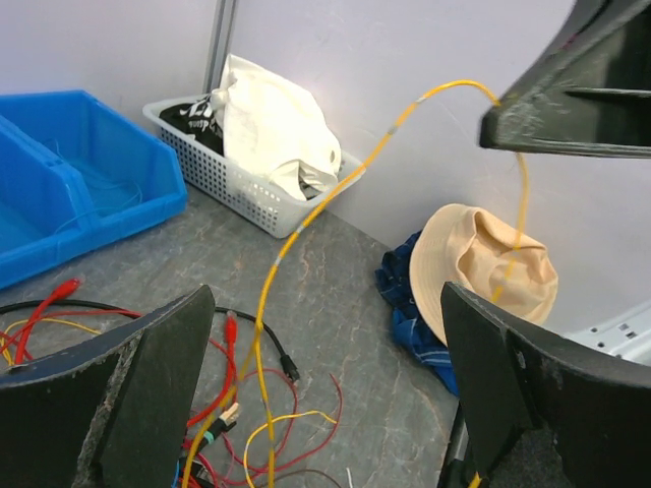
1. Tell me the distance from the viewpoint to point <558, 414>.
Approximately 7.1 centimetres.
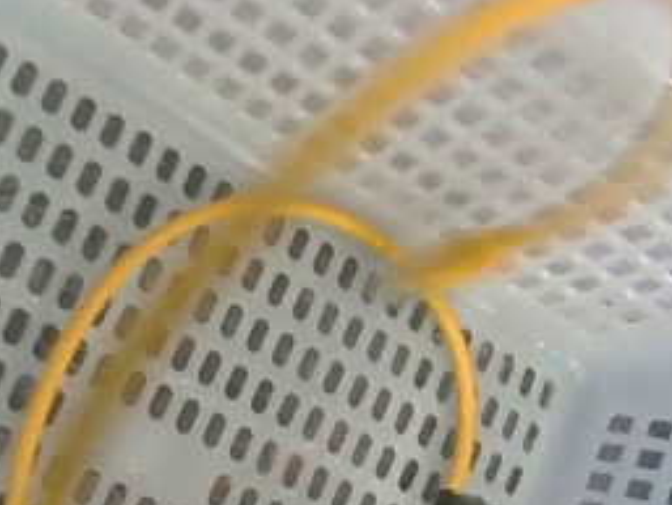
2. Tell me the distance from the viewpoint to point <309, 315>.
Approximately 31.8 centimetres.
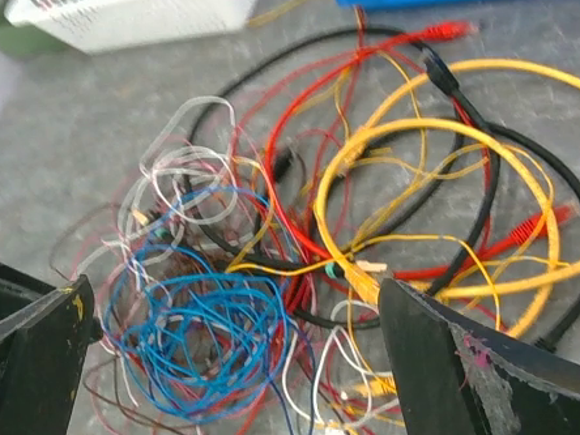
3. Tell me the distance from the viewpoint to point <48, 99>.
Approximately 68.3 centimetres.
